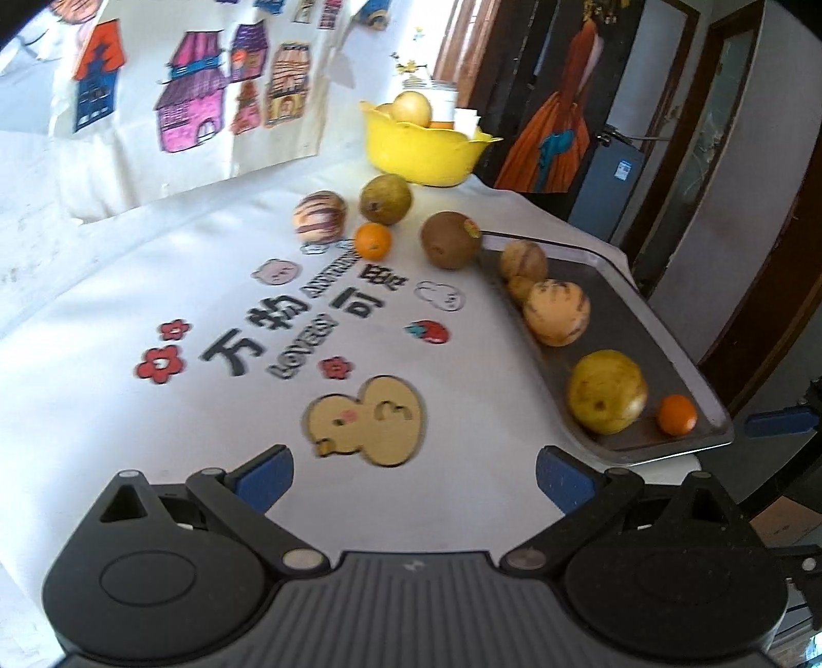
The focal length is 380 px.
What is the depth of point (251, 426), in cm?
17.5
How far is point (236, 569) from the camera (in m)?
0.051
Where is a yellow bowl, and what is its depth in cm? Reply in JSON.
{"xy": [429, 156], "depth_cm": 46.7}
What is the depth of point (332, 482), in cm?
16.5
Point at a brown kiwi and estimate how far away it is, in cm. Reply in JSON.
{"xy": [449, 235], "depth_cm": 31.6}
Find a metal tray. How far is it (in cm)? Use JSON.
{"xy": [626, 326], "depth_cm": 34.8}
